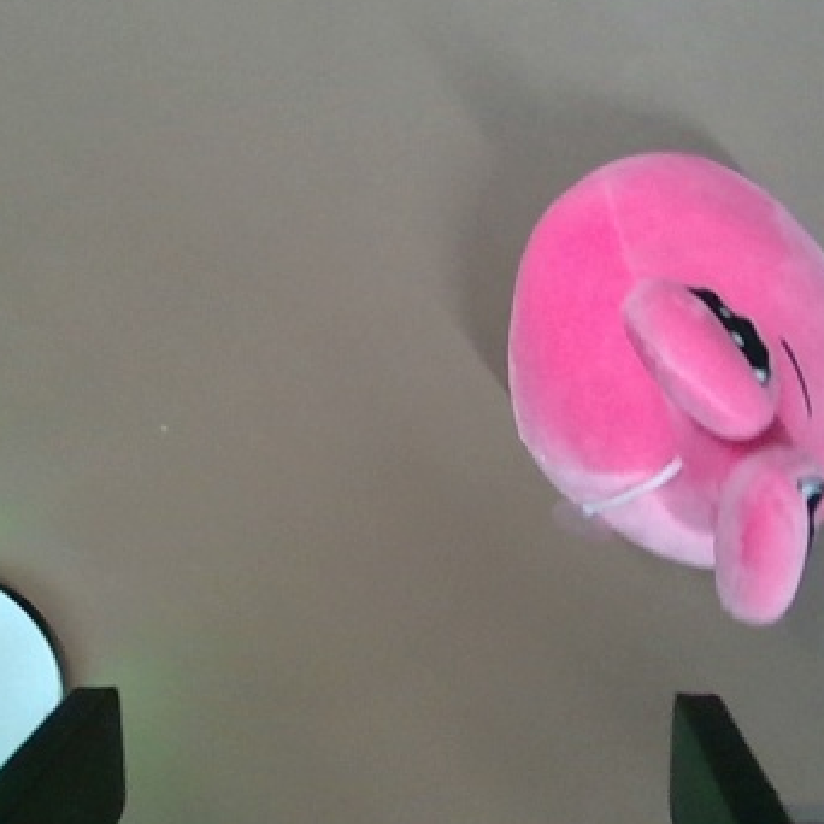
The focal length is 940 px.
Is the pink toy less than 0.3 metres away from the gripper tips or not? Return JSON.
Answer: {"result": true}
